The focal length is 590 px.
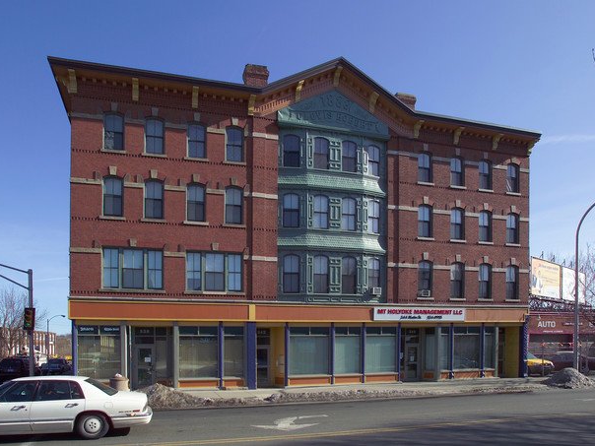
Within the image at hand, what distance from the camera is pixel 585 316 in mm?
34676

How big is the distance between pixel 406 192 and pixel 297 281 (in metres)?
7.72

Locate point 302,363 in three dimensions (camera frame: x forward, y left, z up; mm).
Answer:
(28082, -259, -6760)

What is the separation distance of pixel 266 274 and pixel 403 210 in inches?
327

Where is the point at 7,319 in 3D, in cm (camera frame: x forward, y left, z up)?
(7761, 3865, -1286)

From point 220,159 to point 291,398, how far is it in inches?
443

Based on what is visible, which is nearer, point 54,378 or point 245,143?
point 54,378

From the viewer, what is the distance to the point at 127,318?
25018mm

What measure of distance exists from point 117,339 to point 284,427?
1210 centimetres

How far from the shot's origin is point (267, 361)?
93.3 ft

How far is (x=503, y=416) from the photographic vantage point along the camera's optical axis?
17.5m

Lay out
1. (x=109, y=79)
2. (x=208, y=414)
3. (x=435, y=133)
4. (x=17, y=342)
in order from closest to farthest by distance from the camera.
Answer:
(x=208, y=414) → (x=109, y=79) → (x=435, y=133) → (x=17, y=342)

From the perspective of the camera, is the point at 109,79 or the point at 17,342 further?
the point at 17,342

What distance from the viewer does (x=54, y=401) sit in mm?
13274

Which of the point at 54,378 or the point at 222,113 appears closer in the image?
the point at 54,378

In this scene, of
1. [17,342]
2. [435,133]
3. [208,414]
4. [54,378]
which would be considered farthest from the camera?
[17,342]

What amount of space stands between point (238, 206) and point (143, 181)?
14.8 feet

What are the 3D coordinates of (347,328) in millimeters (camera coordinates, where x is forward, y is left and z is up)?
(29069, -2469, -5232)

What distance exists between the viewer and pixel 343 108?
29.6 m

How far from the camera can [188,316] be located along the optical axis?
85.1 ft

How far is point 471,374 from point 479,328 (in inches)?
102

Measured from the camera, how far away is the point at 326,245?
28.4m

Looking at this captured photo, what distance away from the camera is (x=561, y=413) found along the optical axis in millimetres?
18336
